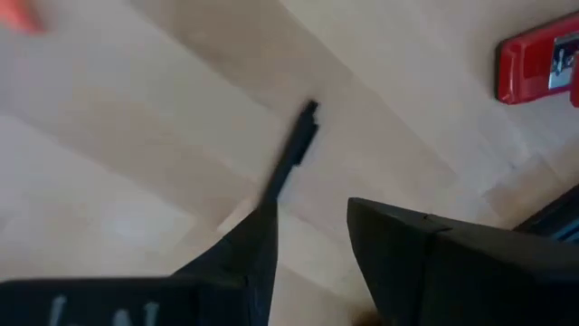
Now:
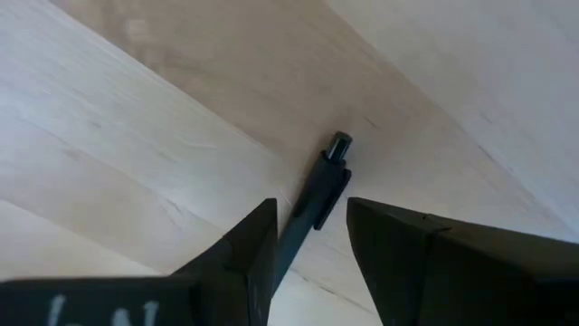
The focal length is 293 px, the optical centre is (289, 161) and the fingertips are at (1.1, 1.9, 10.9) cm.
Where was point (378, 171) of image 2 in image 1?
[335, 125]
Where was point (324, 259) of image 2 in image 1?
[301, 192]
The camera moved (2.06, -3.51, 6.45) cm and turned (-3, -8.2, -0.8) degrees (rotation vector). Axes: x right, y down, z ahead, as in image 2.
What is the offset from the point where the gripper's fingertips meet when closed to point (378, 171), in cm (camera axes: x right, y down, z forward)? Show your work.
In image 1: (335, 125)
Lens distortion: small
Without the rotation = (335, 125) rotated by (3, 8.2, 0.8) degrees = (380, 109)
Shift in y = 109 - 171 = -62 px
Pixels from centre = 109 - 161 = -52 px
Depth = (focal length * move down - pixels from centre * move ahead) / shift = (293 * (-3.51) - (-52) * 6.45) / (-62) = (-1028.43 - (-335.4)) / (-62) = -693.03 / (-62) = 11.2 cm
Right of the camera = (x - centre x) * depth / focal length = (378 - 289) * 11.2 / 293 = 3.4 cm
Down from the camera = (y - centre y) * depth / focal length = (171 - 161) * 11.2 / 293 = 0.4 cm
Offset = (right, down, depth) - fingertips = (3.4, 0.4, 11.2) - (1.1, 1.9, 10.9) = (2.3, -1.5, 0.3) cm
Between the fingers? maybe
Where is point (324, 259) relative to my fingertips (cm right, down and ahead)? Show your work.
In image 1: (301, 192)
Lens distortion: small
Without the rotation = (301, 192) rotated by (3, 8.2, 0.8) degrees = (343, 177)
Shift in y = 177 - 259 = -82 px
Pixels from centre = 177 - 161 = 16 px
Depth = (focal length * move down - pixels from centre * move ahead) / shift = (293 * (-3.51) - 16 * 6.45) / (-82) = (-1028.43 - 103.2) / (-82) = -1131.63 / (-82) = 13.8 cm
Right of the camera = (x - centre x) * depth / focal length = (324 - 289) * 13.8 / 293 = 1.6 cm
Down from the camera = (y - centre y) * depth / focal length = (259 - 161) * 13.8 / 293 = 4.6 cm
Offset = (right, down, depth) - fingertips = (1.6, 4.6, 13.8) - (1.1, 1.9, 10.9) = (0.5, 2.7, 2.9) cm
Between the fingers? no
